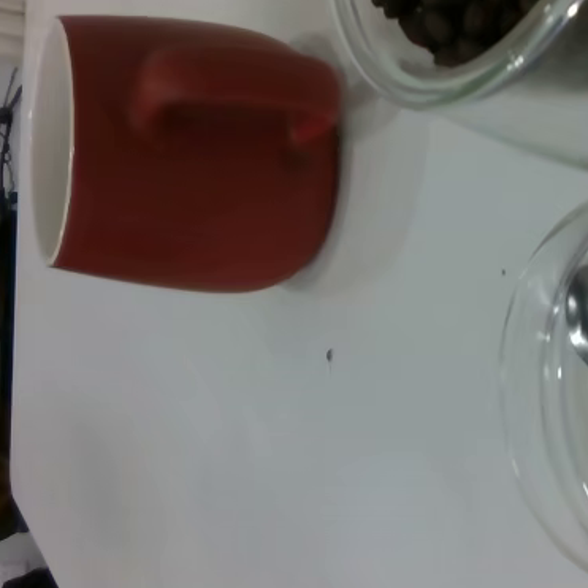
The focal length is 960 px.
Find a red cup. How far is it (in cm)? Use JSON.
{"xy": [184, 135], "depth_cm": 28.7}
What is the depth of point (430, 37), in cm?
14.5
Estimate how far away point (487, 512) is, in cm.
25.5
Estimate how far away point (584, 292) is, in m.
0.21
